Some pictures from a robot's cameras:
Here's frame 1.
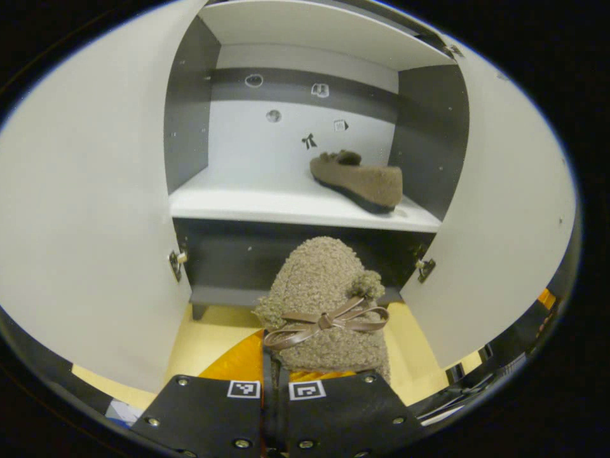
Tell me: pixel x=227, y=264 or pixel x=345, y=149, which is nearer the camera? pixel x=227, y=264
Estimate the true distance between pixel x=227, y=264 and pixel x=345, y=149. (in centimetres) 38.2
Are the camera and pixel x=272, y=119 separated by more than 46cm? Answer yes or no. no
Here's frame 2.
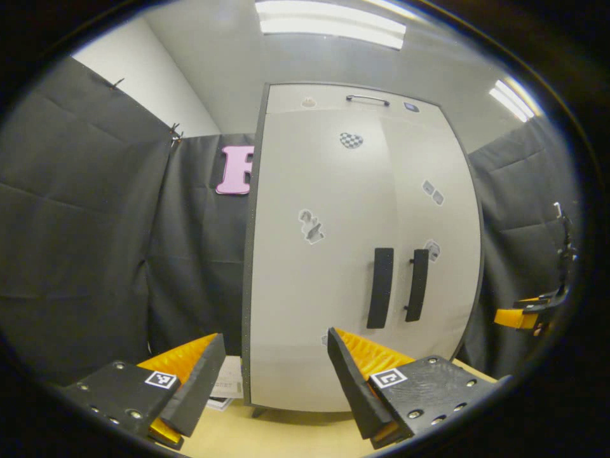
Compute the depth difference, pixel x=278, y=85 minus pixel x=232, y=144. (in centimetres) -64.6
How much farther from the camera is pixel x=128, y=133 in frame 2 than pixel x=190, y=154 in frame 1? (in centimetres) 36.7
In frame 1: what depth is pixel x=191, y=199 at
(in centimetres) 23.0
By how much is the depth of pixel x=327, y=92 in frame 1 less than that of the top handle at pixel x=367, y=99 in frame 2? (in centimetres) 7.9
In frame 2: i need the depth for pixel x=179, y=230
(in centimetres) 90.1
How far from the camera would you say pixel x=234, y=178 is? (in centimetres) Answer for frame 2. 102.4
